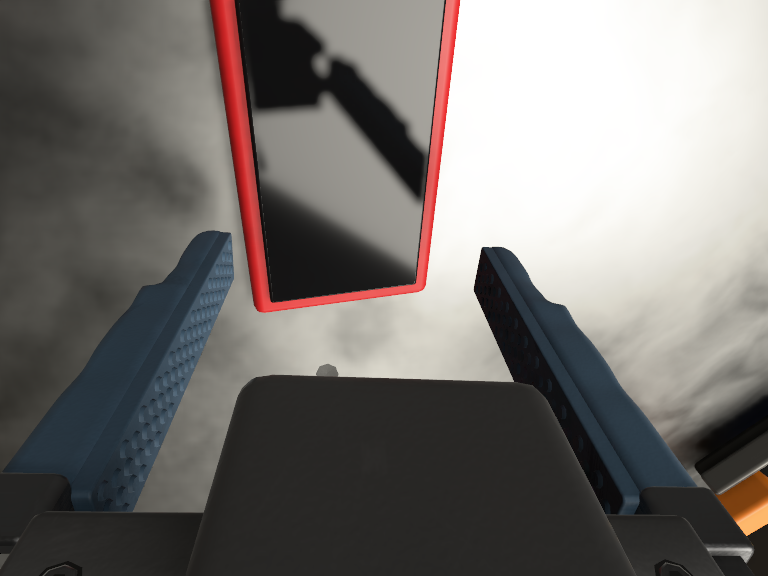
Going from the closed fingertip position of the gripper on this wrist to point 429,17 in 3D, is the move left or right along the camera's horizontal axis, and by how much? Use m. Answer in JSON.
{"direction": "right", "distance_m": 0.022}

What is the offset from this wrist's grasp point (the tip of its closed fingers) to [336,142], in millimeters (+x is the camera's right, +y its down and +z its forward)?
(-7, -39, -5)

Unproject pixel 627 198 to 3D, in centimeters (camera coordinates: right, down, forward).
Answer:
(10.9, -4.0, 22.6)

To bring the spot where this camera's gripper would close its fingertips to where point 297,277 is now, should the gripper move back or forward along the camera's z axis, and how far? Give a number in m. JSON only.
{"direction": "forward", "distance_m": 0.024}

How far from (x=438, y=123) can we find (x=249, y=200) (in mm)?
69

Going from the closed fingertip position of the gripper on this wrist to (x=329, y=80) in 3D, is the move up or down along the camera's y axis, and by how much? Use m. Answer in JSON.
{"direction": "up", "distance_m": 0.054}

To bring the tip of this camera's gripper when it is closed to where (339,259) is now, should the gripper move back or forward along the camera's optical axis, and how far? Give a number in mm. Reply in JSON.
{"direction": "forward", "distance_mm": 24}

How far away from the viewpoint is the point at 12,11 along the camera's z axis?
0.428 ft

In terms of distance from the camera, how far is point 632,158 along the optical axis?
0.213 metres

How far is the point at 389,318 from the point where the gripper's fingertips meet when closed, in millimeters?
69

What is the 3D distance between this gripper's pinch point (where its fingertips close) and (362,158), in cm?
3.5

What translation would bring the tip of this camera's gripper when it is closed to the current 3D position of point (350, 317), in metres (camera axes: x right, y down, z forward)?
(-0.006, 0.022, 0.058)

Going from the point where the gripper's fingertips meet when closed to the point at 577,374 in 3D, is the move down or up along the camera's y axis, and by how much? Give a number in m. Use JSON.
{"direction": "down", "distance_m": 0.027}

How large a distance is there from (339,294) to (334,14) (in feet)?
0.336

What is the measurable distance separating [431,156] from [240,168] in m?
0.066

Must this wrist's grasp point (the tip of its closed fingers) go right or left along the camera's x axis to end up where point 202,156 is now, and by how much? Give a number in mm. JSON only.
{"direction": "left", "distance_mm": 51}

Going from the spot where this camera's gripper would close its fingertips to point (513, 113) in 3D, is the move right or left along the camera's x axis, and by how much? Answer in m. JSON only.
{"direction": "right", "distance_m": 0.056}

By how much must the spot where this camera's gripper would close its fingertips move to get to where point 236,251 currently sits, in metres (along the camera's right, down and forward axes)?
(-0.047, -0.005, 0.022)

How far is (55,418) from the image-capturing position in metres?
0.084

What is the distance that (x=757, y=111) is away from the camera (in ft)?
0.708
